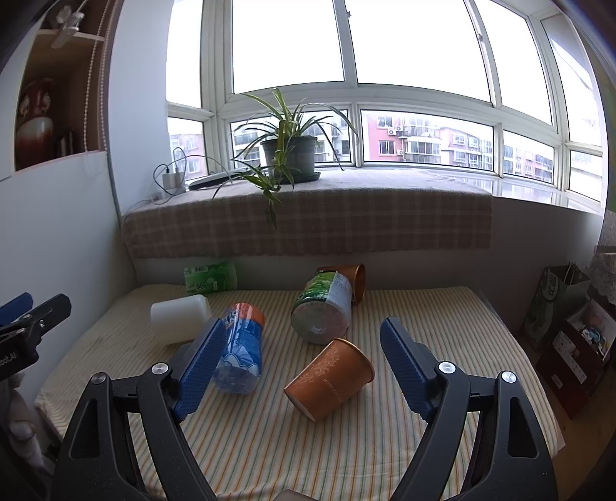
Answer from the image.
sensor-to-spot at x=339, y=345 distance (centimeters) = 24.9
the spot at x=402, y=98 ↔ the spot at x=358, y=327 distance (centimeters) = 115.0
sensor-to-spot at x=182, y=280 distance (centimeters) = 56.5
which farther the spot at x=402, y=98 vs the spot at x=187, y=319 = spot at x=402, y=98
